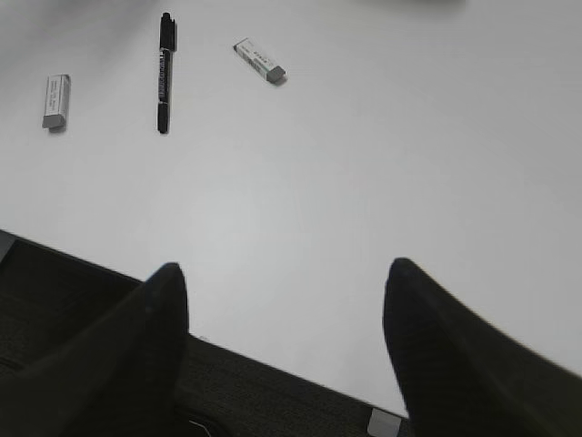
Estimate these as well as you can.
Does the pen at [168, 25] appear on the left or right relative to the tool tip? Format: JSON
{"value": "left"}
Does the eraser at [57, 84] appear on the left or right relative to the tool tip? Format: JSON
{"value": "left"}
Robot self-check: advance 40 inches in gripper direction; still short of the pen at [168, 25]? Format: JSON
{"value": false}
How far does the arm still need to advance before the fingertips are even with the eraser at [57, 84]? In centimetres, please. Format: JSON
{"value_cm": 32.0}
